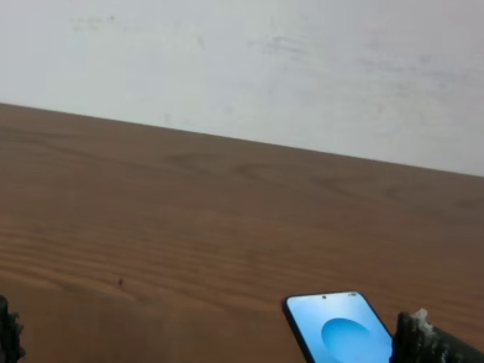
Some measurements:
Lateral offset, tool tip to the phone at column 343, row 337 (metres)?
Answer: 0.104 m right
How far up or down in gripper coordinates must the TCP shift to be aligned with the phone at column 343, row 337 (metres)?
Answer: 0.158 m down
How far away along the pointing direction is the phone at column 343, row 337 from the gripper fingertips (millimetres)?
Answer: 156 mm
